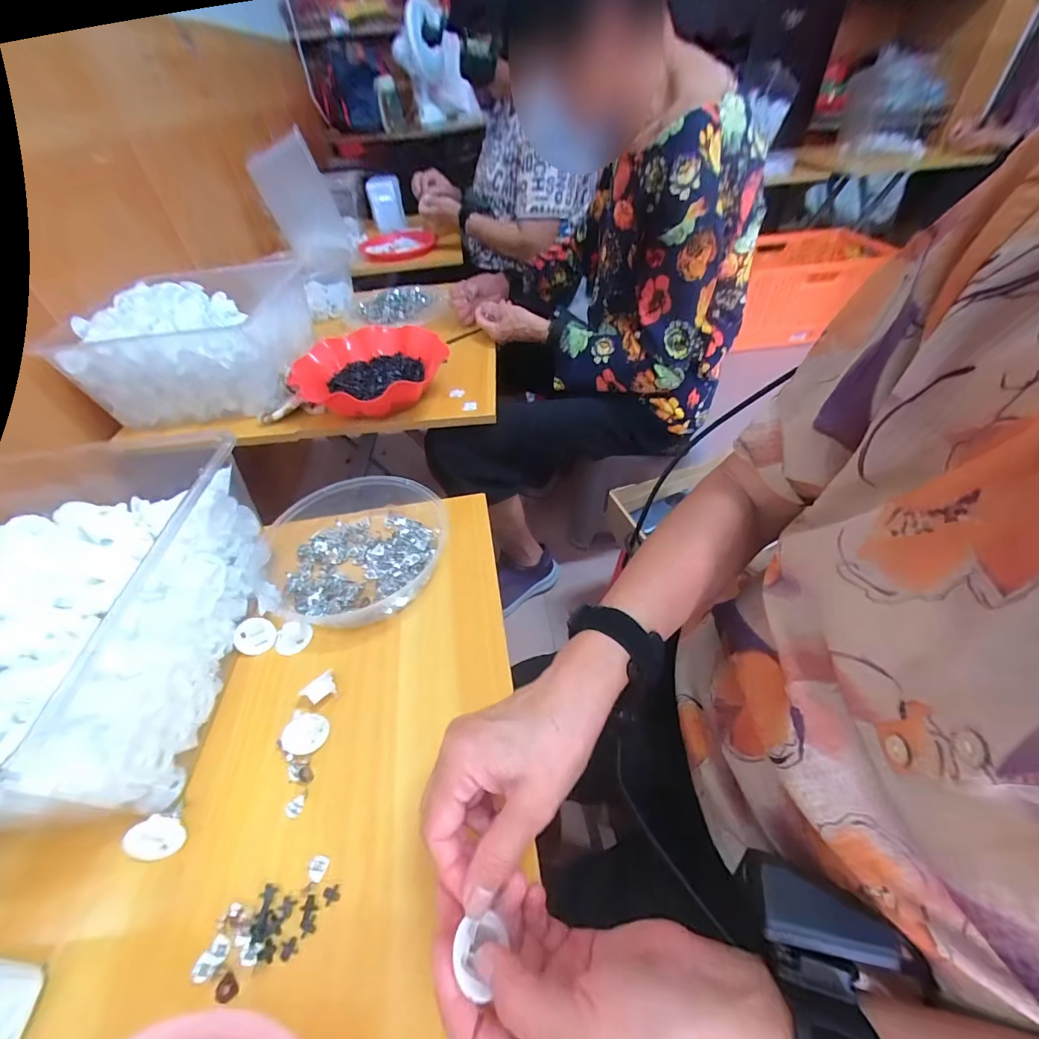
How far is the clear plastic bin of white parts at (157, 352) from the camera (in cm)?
73.6
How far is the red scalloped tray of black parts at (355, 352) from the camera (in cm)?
69.6
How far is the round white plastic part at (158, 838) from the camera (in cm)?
30.3
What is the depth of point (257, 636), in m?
0.405
